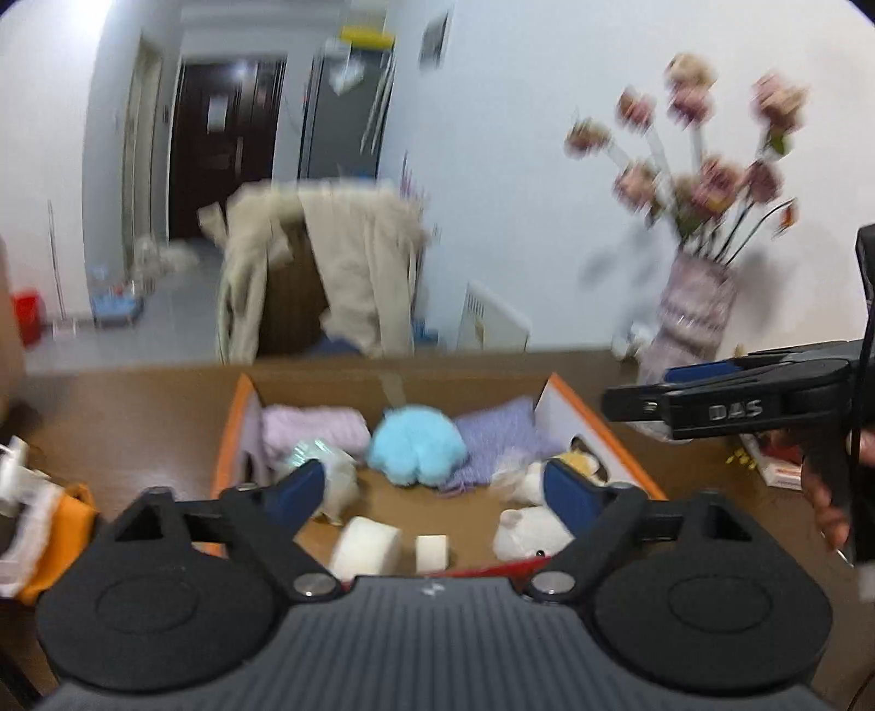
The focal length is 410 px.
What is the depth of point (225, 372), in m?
0.47
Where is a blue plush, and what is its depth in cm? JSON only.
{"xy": [417, 443], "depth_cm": 36.2}
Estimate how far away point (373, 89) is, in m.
2.34
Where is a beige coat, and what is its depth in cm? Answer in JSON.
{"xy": [366, 233], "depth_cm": 98.1}
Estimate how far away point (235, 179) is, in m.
3.65
